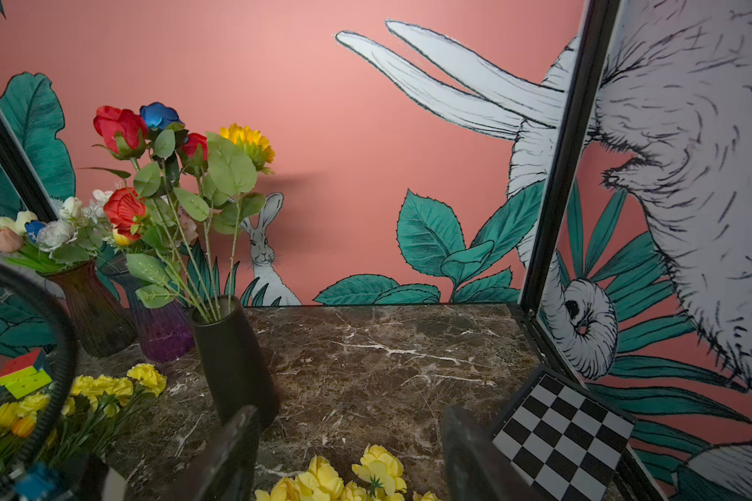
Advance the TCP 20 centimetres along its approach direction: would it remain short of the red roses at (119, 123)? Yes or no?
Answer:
Yes.
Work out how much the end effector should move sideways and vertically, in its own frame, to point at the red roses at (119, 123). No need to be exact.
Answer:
12 inches to the left, then 3 inches up.
